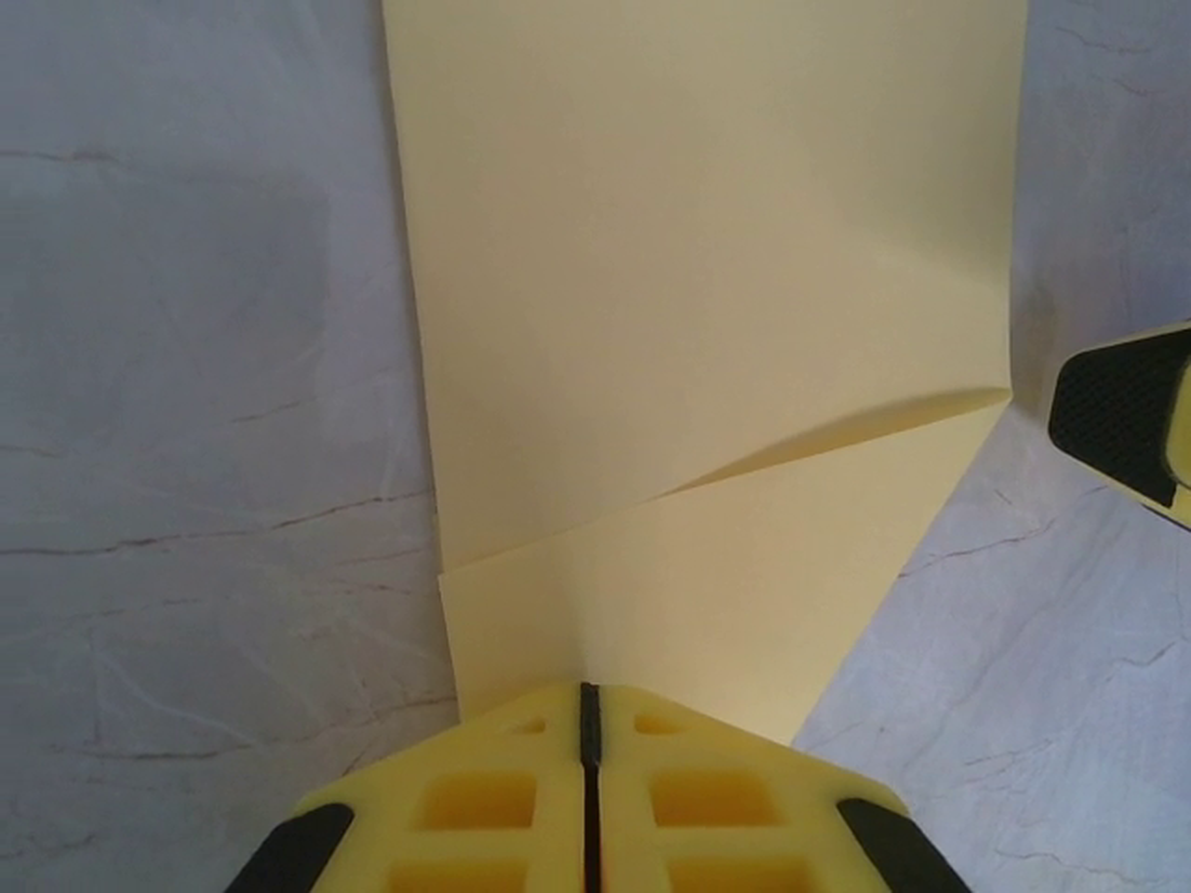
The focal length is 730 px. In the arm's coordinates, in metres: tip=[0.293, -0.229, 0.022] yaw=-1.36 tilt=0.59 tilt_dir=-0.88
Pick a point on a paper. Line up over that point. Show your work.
Paper: pixel (709, 224)
Spot straight below the gripper: (570, 706)
Offset right in the picture ≈ 0.020 m
Offset up in the picture ≈ 0.062 m
Picture right, in the arm's axes = (cos(yaw), sin(yaw)) = (cos(-1.36), sin(-1.36)) = (0.209, -0.978)
Picture up, in the arm's axes = (-sin(yaw), cos(yaw)) = (0.978, 0.209)
Move = offset right · picture right + offset up · picture up = 0.020 · (0.209, -0.978) + 0.062 · (0.978, 0.209) = (0.065, -0.007) m
New position = tip + move = (0.293, -0.229) + (0.065, -0.007) = (0.358, -0.236) m
Distance to move = √(0.065² + (-0.007)²) = 0.065 m
Lined up to begin with (within 0.02 m)? 0.065 ≥ 0.02, so no
